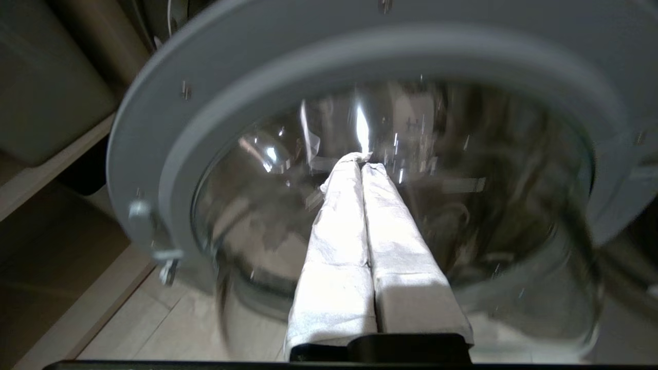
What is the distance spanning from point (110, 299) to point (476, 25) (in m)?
1.180

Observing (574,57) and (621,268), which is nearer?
(574,57)

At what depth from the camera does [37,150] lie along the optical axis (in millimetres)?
808

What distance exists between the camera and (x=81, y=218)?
1.094m

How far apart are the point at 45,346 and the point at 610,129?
1272 millimetres

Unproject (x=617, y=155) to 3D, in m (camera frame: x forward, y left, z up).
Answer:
(0.279, -0.243, 0.026)

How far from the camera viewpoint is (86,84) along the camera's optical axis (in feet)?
2.813

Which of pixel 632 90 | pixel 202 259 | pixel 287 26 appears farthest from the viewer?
pixel 202 259

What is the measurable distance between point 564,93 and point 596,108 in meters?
0.035

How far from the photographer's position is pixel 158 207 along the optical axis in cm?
31.2

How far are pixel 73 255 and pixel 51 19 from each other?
0.663 m

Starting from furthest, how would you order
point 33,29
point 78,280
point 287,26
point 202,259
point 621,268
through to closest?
point 78,280 > point 33,29 > point 621,268 > point 202,259 > point 287,26

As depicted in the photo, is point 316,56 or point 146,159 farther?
point 146,159

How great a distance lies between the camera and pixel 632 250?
504 millimetres

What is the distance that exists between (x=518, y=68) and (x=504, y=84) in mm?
12

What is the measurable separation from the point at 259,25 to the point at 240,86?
42 mm

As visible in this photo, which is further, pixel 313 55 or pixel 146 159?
pixel 146 159

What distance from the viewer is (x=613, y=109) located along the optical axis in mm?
241

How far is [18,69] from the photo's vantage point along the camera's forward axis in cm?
75.2

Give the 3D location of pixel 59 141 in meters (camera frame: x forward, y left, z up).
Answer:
(0.832, 0.652, 0.112)

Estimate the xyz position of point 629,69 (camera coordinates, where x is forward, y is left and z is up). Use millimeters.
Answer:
(222, -200, 78)

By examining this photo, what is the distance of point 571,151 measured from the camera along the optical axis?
0.265 meters

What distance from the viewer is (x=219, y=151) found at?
0.262 meters
